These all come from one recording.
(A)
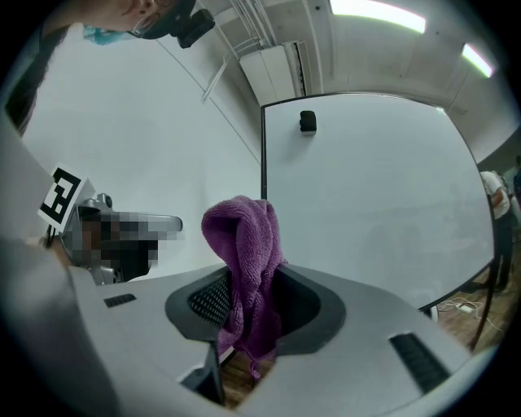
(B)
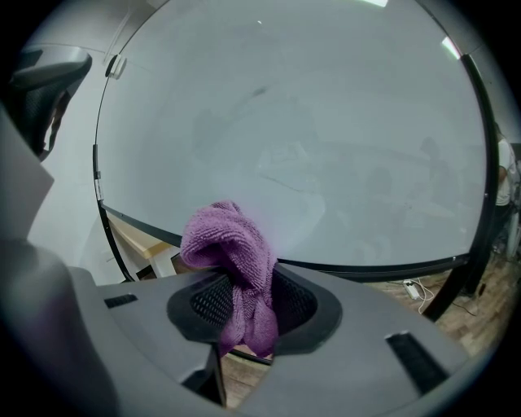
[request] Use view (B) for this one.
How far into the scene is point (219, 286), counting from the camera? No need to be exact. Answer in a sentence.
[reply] It's roughly 8 cm from the lens.
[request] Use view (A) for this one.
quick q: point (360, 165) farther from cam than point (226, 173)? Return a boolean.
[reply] False
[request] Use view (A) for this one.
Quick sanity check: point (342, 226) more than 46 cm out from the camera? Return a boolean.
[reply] False
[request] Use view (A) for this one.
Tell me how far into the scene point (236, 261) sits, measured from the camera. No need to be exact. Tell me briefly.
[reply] Somewhere near 8 cm.
